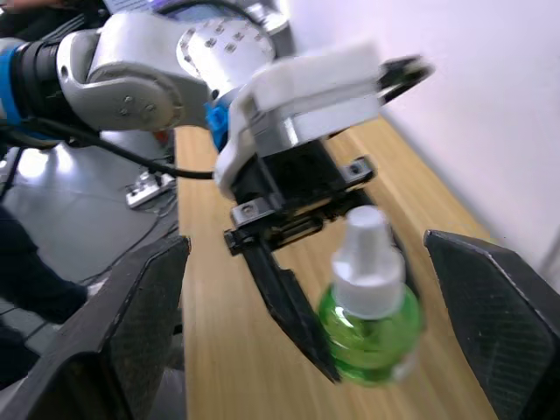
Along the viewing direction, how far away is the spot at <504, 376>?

Somewhere near 2.7 inches.

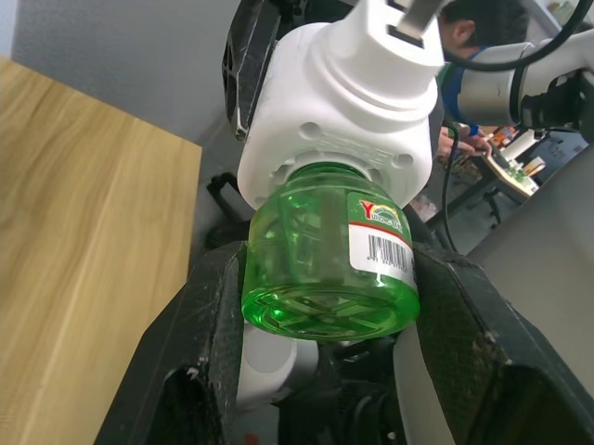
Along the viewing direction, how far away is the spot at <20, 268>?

Somewhere near 11.0 inches.

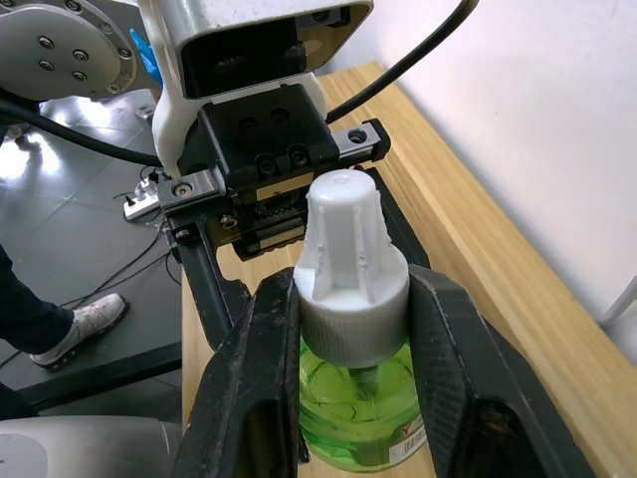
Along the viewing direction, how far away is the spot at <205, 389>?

Somewhere near 2.5 inches.

